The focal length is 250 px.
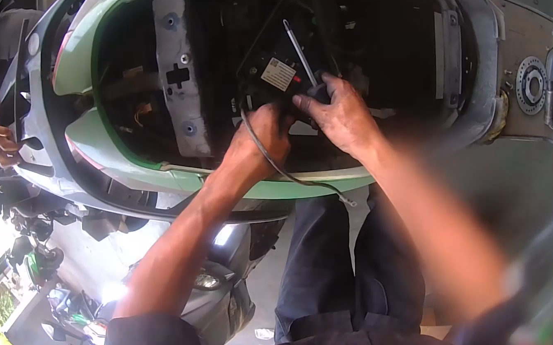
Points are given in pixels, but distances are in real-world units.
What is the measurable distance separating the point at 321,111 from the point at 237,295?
0.807 meters

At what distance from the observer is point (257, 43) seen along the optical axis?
323mm

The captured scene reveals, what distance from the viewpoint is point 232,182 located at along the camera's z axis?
0.268m

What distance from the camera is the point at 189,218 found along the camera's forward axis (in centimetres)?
25.4

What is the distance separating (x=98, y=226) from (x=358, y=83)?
0.956 meters

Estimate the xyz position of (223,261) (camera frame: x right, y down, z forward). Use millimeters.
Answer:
(-203, 338, 911)

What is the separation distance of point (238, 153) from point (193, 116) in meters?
0.075

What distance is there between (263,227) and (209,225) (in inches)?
39.34

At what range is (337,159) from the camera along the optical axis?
1.474 ft

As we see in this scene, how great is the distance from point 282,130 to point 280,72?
0.085 meters

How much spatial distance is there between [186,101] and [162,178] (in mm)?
136

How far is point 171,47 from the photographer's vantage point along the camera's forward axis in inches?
9.85

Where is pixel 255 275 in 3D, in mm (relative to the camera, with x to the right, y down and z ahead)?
(-153, 758, 1756)

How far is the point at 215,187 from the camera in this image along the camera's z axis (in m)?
0.267

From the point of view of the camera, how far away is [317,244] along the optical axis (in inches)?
21.80

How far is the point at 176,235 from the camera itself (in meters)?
0.249

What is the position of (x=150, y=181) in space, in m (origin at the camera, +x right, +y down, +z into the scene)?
(-0.200, 0.015, 0.368)

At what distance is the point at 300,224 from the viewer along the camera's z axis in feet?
2.149
